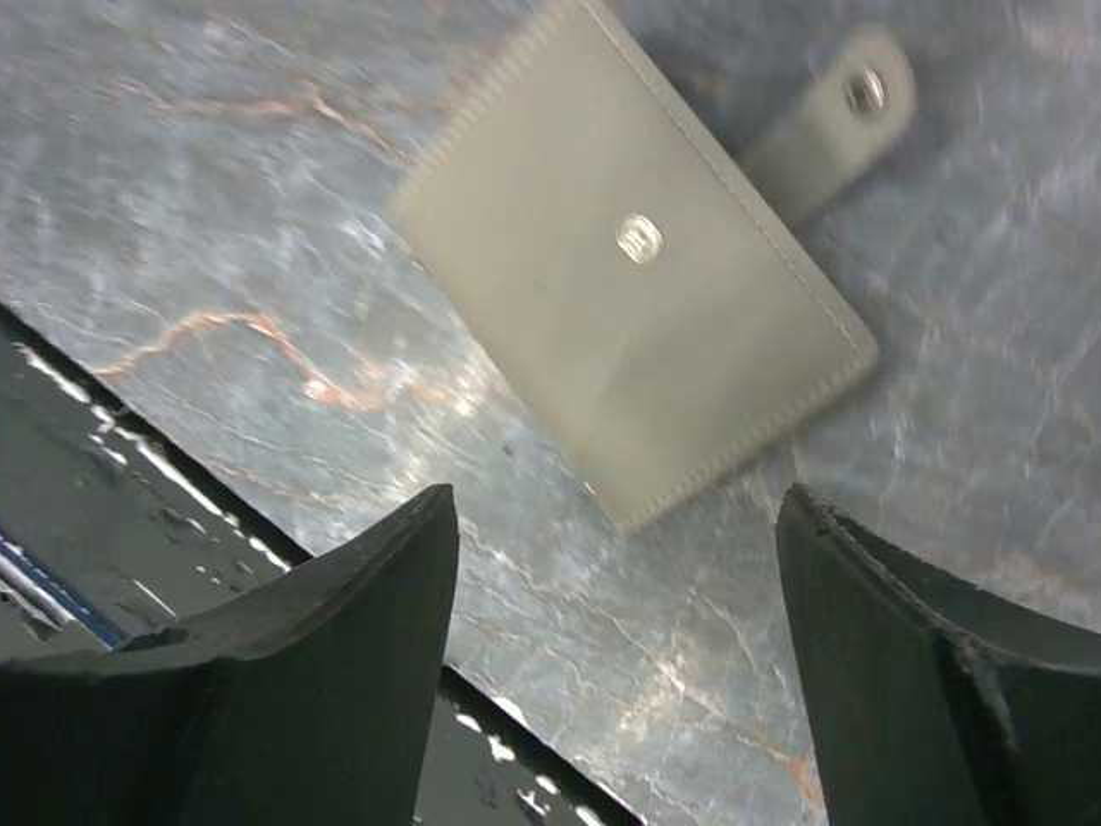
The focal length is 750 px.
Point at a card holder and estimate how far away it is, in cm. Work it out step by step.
Pixel: (673, 336)
Edges: (481, 80), (756, 448)
Apparent size = √((756 − 481)² + (448 − 80)²) = 459 px
Physical size ≈ 10.5 cm
Depth = focal length × physical size / apparent size = 750 × 10.5 / 459 = 17.2 cm
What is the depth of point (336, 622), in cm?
8.5
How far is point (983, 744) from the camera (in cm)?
6.4
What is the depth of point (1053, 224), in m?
0.18
